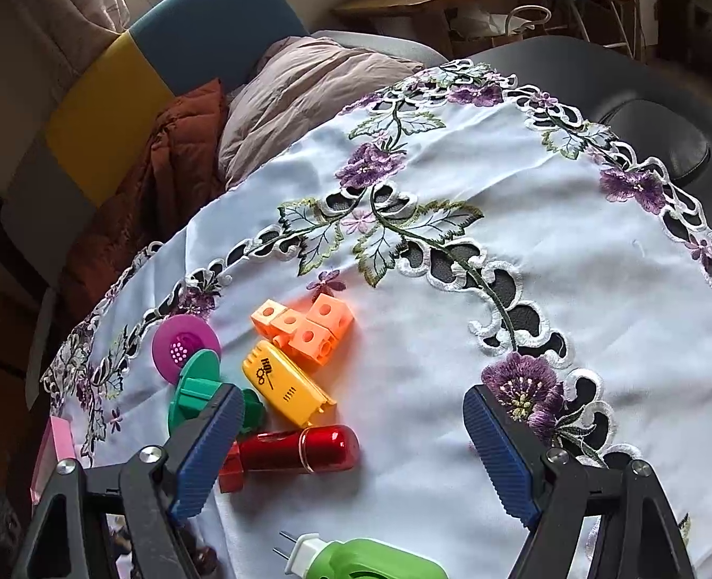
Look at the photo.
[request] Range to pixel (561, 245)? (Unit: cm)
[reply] I'd estimate 17.5 cm.
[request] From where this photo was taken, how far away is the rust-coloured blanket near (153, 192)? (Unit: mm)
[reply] It's about 512 mm away.
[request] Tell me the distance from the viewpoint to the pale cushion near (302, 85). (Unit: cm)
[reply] Around 42.7 cm.
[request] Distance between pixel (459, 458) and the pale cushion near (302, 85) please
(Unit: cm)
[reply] Close to 50.7 cm.
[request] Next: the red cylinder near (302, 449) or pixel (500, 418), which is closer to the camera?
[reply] Going with pixel (500, 418).
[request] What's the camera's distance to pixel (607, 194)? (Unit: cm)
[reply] Approximately 17.6 cm.
